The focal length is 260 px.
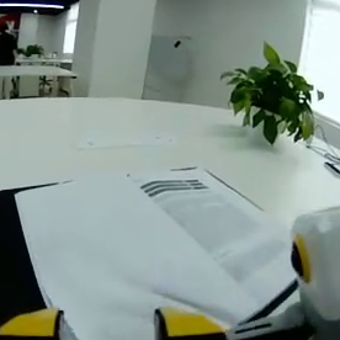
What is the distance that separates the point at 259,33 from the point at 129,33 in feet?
4.92

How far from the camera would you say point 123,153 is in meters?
0.55

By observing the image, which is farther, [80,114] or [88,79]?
[88,79]

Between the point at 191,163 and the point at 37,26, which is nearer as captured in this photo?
the point at 191,163

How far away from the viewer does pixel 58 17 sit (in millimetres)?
5836

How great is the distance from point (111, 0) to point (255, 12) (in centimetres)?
164.8

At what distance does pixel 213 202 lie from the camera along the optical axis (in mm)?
416

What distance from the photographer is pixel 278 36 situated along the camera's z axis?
2412 millimetres

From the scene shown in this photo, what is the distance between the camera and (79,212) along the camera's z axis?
1.042ft

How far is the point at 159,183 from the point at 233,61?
2.92m

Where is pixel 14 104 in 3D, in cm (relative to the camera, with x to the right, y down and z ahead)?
(-55.3, -25.6, 80.3)

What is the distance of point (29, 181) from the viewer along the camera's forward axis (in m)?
0.36

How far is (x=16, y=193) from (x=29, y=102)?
0.67 m

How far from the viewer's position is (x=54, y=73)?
219.0 centimetres

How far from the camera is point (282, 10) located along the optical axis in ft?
7.48

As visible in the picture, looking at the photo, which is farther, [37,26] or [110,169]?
[37,26]

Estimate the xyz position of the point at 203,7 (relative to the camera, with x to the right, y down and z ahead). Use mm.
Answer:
(593, -2231, 3093)

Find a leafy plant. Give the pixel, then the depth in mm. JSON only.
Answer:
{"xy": [274, 93], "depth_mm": 873}
